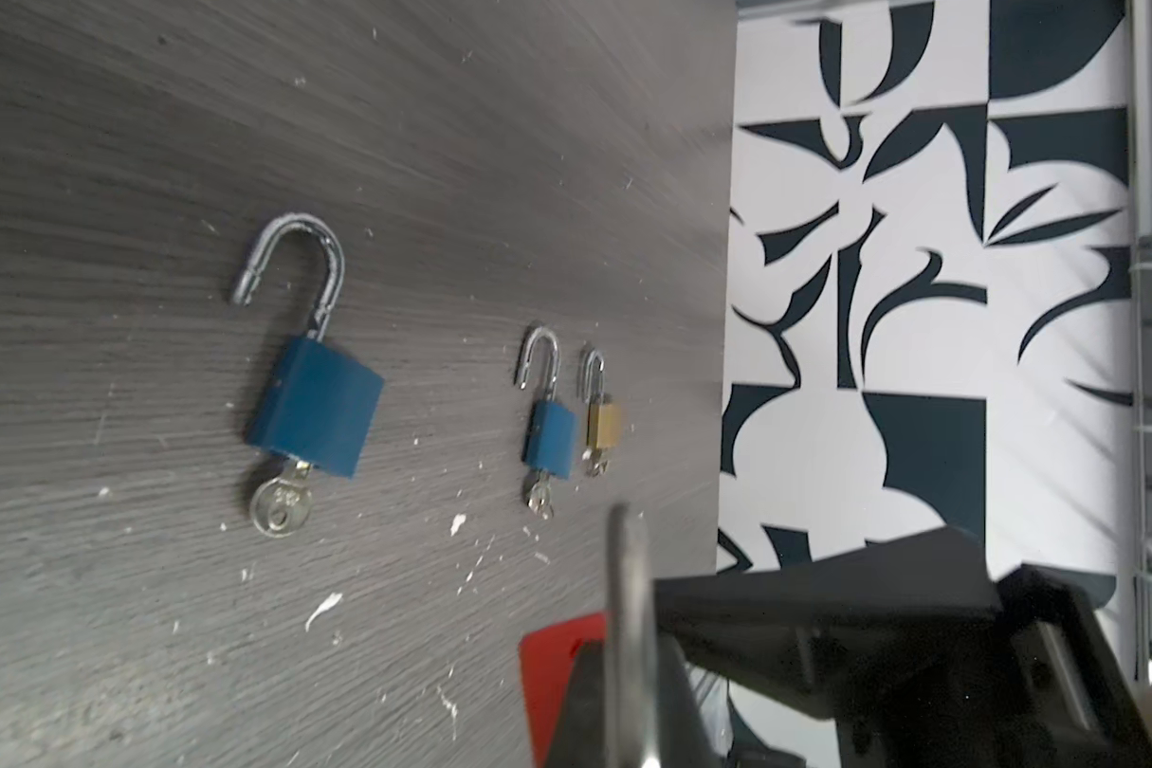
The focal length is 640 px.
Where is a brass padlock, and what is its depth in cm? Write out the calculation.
Pixel: (601, 411)
Endpoints: (599, 351), (604, 472)
Apparent span = sqrt((604 - 599)^2 + (472 - 351)^2) = 121 px
Actual span ≈ 7.9 cm
Depth = focal length * actual span / apparent span = 640 * 7.9 / 121 = 41.8 cm
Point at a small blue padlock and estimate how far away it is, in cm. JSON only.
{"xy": [323, 392], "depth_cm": 20.7}
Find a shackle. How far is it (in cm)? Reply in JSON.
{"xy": [291, 221], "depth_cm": 20.7}
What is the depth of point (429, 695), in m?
0.280
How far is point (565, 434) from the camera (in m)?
0.367
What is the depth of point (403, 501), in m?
0.262
